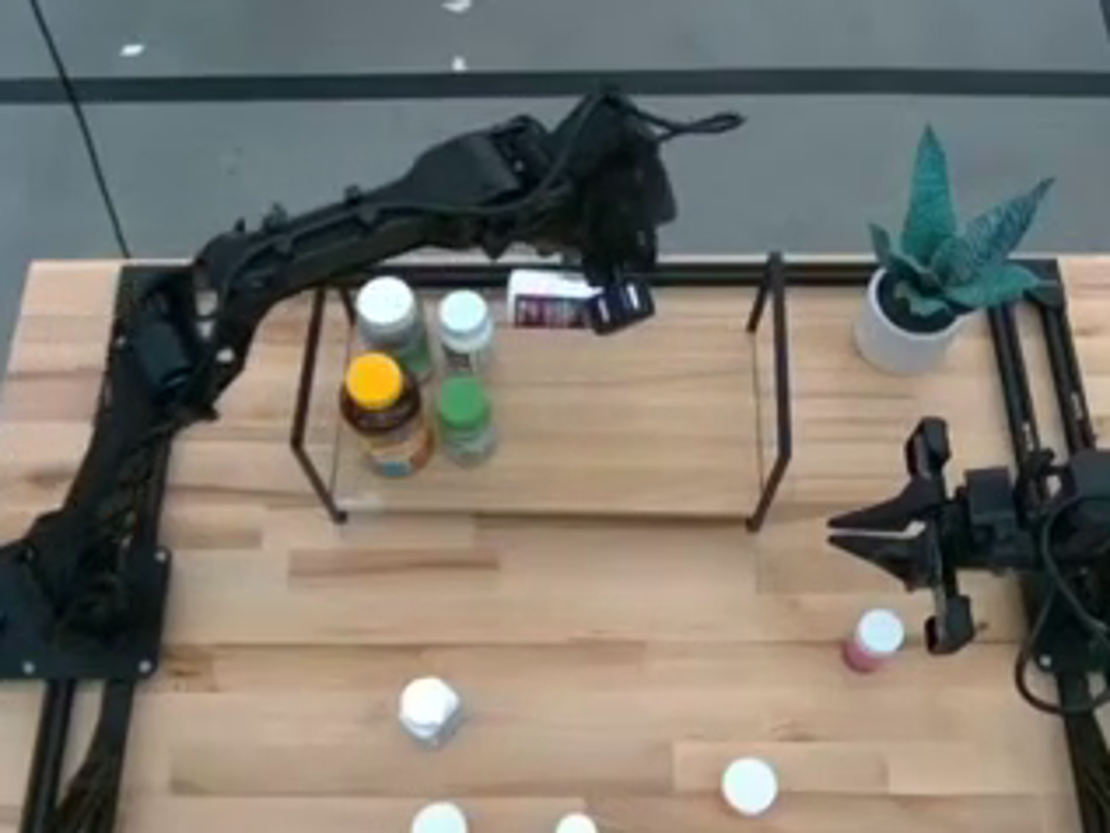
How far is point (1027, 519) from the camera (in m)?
0.850
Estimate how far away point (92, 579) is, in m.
0.906
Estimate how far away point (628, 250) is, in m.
0.946
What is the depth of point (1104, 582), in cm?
91.3
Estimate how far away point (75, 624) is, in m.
0.936
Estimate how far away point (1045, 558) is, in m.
0.852
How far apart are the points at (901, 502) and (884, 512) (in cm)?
1.6
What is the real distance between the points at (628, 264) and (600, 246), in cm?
3.0
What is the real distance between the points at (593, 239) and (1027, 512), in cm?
40.3
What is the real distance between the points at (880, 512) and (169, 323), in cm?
54.3
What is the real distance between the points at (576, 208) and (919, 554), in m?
0.374
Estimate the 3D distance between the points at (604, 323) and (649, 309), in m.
0.041
